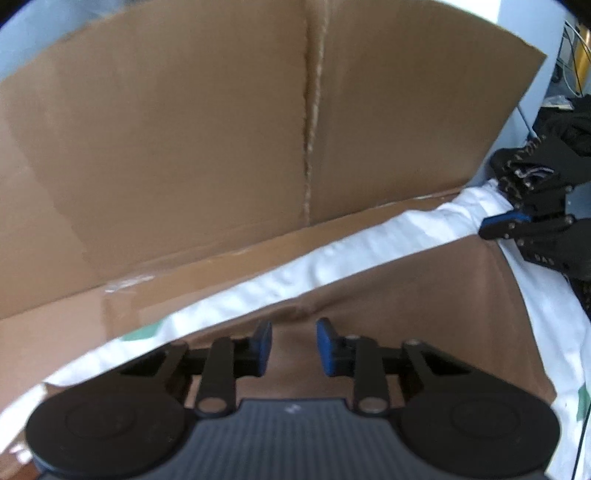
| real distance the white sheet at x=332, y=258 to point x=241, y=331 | 3 inches |
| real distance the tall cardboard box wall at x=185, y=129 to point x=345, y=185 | 5 inches |
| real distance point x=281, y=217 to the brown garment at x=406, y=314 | 5 inches |
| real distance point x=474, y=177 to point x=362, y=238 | 8 inches |
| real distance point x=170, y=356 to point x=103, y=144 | 5 inches |
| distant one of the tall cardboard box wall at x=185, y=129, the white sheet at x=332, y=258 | the white sheet |
